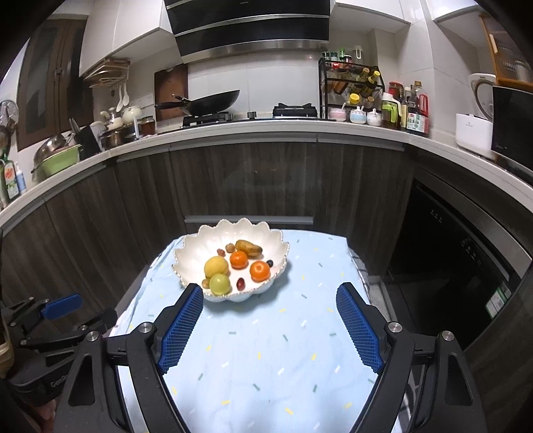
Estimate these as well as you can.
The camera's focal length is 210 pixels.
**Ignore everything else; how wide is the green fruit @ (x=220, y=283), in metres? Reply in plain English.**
Edge to edge, the green fruit @ (x=220, y=283) spans 0.049 metres.

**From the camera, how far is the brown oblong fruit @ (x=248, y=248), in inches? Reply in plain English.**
The depth of the brown oblong fruit @ (x=248, y=248) is 20.4 inches.

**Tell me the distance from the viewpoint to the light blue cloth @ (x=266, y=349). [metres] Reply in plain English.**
From the lens, the light blue cloth @ (x=266, y=349) is about 0.325 metres away.

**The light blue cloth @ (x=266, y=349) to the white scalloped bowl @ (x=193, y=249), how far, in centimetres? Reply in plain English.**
The distance from the light blue cloth @ (x=266, y=349) to the white scalloped bowl @ (x=193, y=249) is 32.8 centimetres.

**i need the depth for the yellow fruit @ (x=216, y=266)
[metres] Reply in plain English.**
From where the picture was taken, the yellow fruit @ (x=216, y=266) is about 0.451 metres away.

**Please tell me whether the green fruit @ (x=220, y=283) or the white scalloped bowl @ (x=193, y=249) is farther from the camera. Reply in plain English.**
Of the two, the green fruit @ (x=220, y=283) and the white scalloped bowl @ (x=193, y=249), the farther is the white scalloped bowl.

